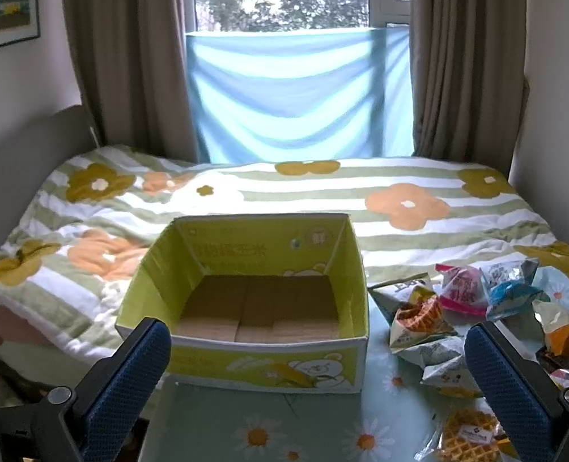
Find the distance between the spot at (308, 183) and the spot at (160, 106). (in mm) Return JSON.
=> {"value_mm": 866}
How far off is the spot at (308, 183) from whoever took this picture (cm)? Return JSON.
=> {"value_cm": 131.5}
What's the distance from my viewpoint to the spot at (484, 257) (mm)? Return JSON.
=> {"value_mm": 873}
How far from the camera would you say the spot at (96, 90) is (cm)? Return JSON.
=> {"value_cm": 145.5}
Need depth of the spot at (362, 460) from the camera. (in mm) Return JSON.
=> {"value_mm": 336}
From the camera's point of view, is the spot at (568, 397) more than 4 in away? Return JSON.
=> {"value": false}
